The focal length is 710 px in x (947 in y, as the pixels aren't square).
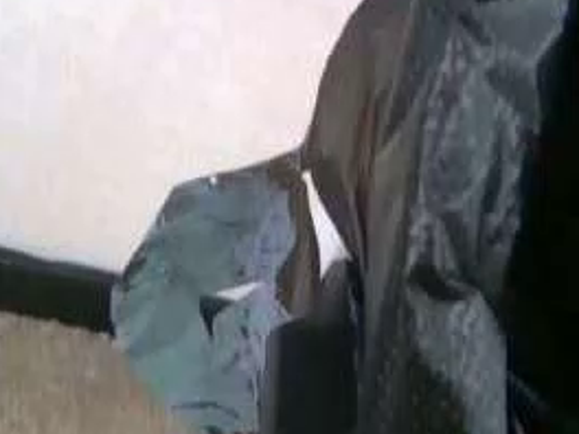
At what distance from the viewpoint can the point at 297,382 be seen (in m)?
0.118

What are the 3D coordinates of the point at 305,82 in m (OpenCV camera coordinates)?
(0.011, -0.068, 0.492)

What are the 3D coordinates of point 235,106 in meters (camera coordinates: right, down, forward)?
(-0.037, -0.056, 0.496)

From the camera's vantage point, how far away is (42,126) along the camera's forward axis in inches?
19.13

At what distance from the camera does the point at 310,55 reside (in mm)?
483

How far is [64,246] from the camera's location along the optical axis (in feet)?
1.777

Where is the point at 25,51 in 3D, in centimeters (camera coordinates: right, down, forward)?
(-16.7, -7.8, 45.7)

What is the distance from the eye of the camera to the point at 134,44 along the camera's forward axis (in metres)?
0.464

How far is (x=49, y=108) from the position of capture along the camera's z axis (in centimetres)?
48.0

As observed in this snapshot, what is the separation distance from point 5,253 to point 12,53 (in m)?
0.133

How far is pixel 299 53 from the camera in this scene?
0.480 meters

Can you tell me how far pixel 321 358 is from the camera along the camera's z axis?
0.120 meters

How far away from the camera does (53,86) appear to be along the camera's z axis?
472mm
